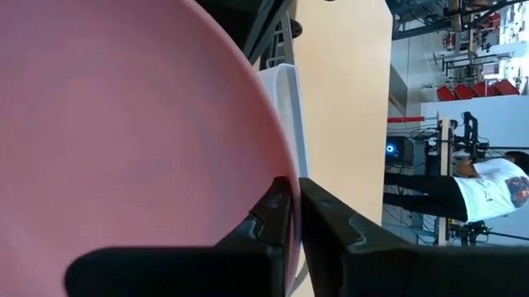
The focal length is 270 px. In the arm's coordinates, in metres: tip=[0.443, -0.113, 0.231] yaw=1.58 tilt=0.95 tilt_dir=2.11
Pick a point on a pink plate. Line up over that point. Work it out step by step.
Pink plate: at (144, 156)
Going straight down, the gripper lands at: (217, 187)
Offset right in the image ~ -0.021 m
Offset up in the image ~ 0.016 m
Image right, in the arm's axes = (cos(yaw), sin(yaw)) = (cos(1.58), sin(1.58)) = (-0.009, 1.000)
Image up, in the arm's axes = (-sin(yaw), cos(yaw)) = (-1.000, -0.009)
Move = offset right * image right + offset up * image up = -0.021 * (-0.009, 1.000) + 0.016 * (-1.000, -0.009) = (-0.016, -0.021) m
Target = tip + move = (0.443, -0.113) + (-0.016, -0.021) = (0.427, -0.134) m
Distance to move = sqrt((-0.016)**2 + (-0.021)**2) = 0.026 m
Lined up before the move (within 0.02 m)? 0.026 >= 0.02, so no
